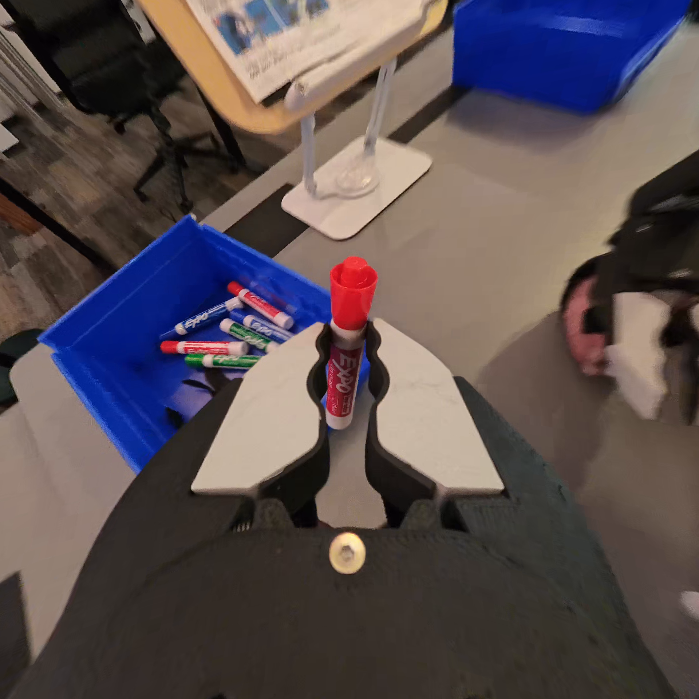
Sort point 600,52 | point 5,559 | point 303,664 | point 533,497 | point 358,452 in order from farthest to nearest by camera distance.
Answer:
point 600,52 → point 5,559 → point 358,452 → point 533,497 → point 303,664

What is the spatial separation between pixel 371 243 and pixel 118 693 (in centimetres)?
44.7

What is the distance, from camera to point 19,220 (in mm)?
1820

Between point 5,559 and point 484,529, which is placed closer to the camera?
point 484,529

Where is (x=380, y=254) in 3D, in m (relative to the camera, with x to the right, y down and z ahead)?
(0.045, -0.136, 0.420)

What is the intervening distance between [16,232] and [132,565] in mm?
3021

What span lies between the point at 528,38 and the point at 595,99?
141mm

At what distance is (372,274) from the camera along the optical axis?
112 millimetres

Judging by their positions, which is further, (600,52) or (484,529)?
(600,52)

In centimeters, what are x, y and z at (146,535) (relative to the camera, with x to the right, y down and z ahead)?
(-3.8, 3.4, 5.4)

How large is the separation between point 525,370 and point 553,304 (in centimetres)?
9.5

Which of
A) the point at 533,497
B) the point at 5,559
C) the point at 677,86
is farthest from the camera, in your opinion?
the point at 677,86

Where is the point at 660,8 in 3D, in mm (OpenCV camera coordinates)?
(498, -546, 470)

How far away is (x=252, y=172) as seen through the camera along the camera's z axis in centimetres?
184.1

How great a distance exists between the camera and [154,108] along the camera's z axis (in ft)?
3.900

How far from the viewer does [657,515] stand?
245mm

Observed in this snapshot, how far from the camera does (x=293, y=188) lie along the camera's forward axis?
514 mm

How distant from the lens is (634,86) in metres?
0.490

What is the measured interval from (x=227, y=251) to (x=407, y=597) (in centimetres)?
38.4

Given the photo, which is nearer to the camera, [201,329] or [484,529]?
[484,529]

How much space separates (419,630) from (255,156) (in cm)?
237.2

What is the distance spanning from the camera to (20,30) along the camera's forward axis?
1218 mm

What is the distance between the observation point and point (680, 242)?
8.33 inches
